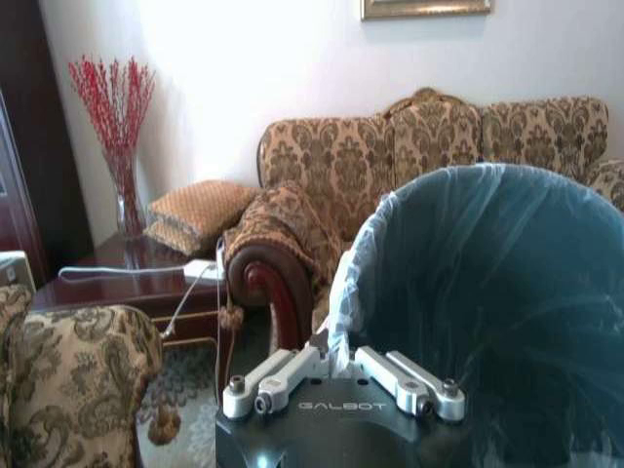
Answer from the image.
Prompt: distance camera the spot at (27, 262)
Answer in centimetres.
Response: The depth is 151.0 cm.

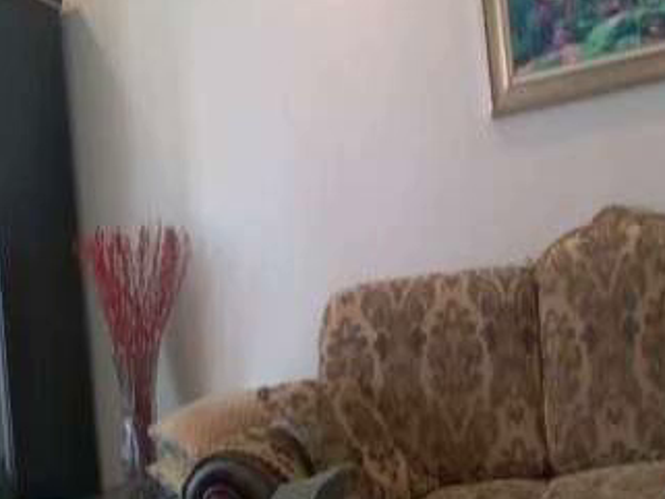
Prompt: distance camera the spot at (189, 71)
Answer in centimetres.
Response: The depth is 294.4 cm.

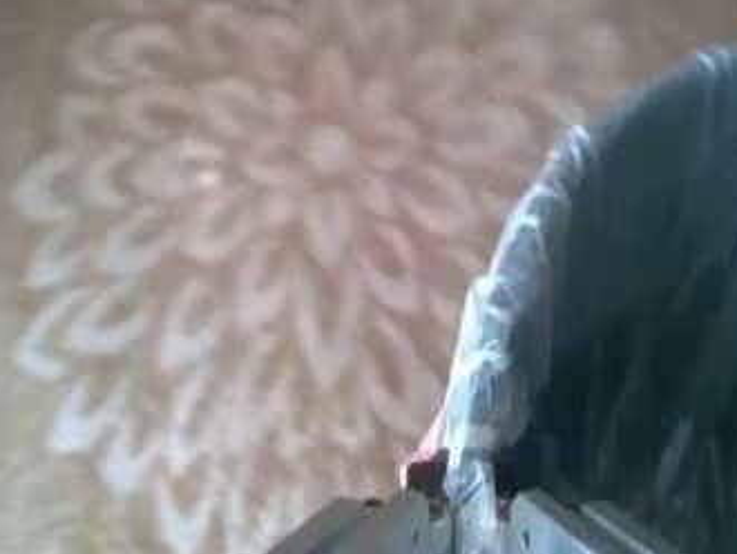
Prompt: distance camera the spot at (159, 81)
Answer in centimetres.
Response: The depth is 60.1 cm.

